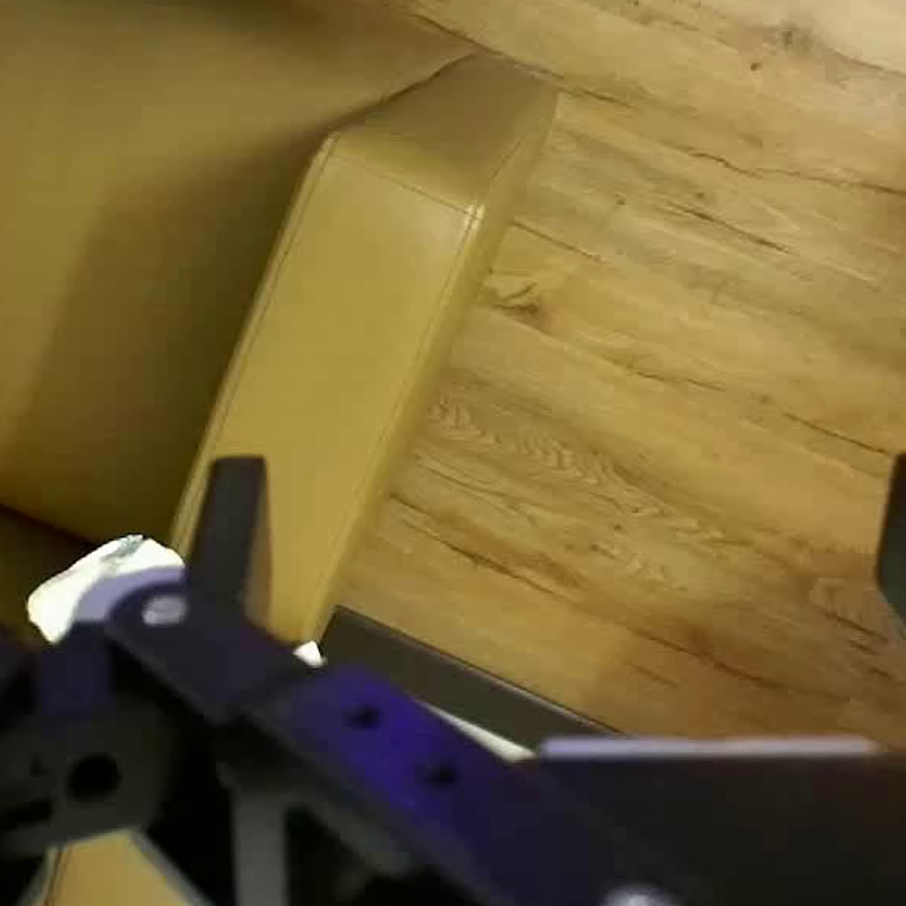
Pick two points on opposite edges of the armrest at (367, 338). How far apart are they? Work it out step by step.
Actual span ~ 11.1 cm
Opposite edges: (261, 291), (437, 369)
Span in the image = sqrt((437 - 261)**2 + (369 - 291)**2) = 193 px
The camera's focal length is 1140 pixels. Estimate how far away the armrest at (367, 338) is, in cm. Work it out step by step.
Depth = focal length * actual span / span in the image = 1140 * 11.1 / 193 = 65.6 cm
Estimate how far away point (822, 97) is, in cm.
119.0
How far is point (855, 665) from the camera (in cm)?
140.8
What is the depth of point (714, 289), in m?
1.28
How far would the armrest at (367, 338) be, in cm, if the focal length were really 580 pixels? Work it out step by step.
Depth = focal length * actual span / span in the image = 580 * 11.1 / 193 = 33.4 cm
